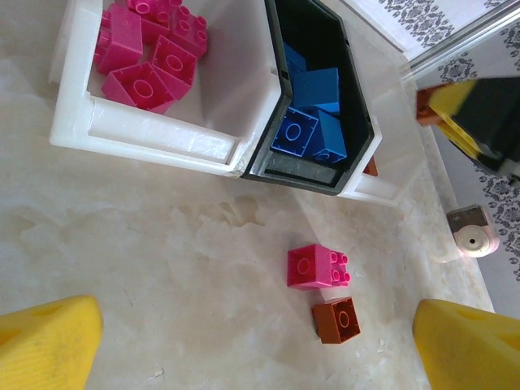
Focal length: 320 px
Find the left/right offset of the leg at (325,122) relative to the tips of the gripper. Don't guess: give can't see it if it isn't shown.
can't see it
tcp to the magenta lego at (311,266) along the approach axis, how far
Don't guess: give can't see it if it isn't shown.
13.7 cm
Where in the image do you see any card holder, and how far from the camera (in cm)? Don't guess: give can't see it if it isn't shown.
can't see it
